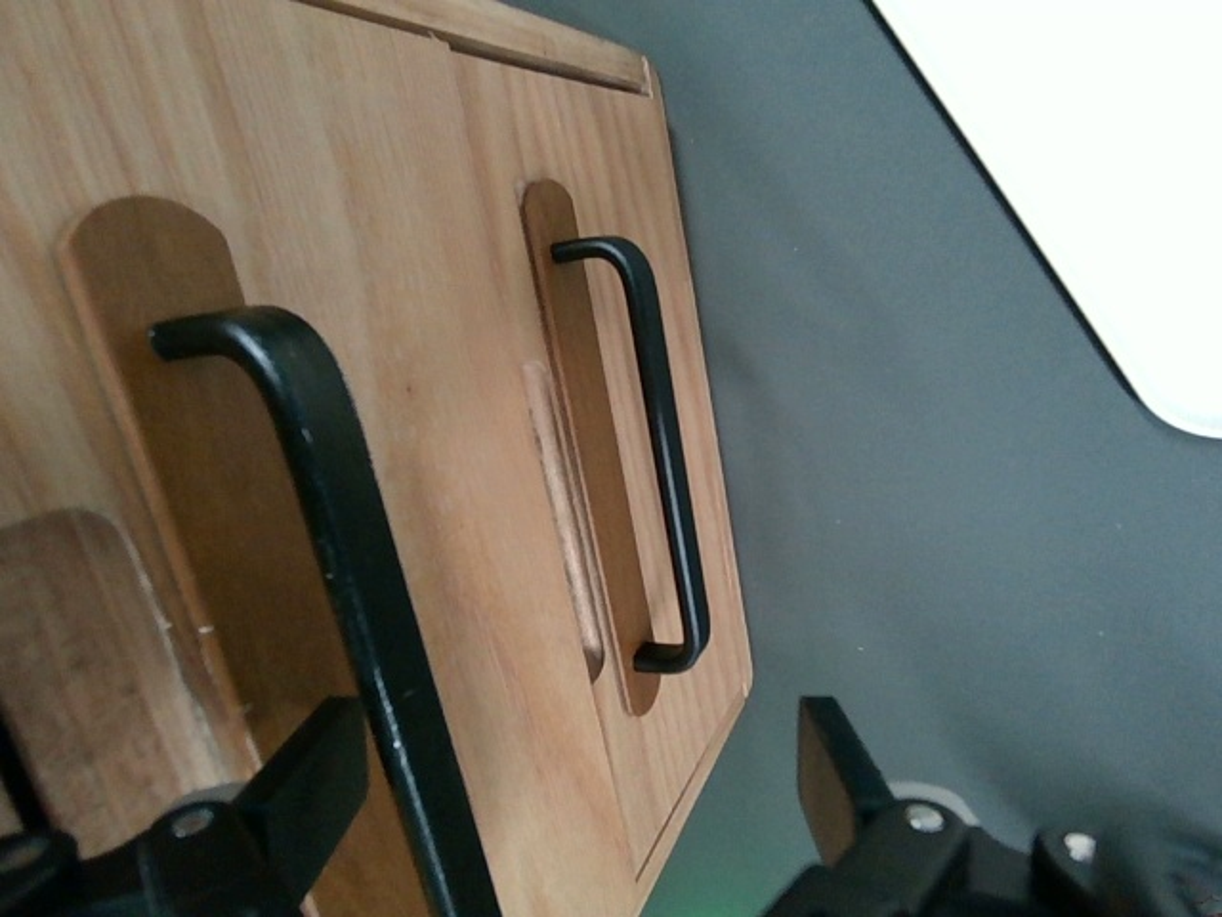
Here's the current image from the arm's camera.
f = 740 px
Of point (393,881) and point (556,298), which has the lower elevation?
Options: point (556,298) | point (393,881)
point (556,298)
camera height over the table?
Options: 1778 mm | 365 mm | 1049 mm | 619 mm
365 mm
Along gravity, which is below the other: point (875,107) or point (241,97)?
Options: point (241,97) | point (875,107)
point (875,107)
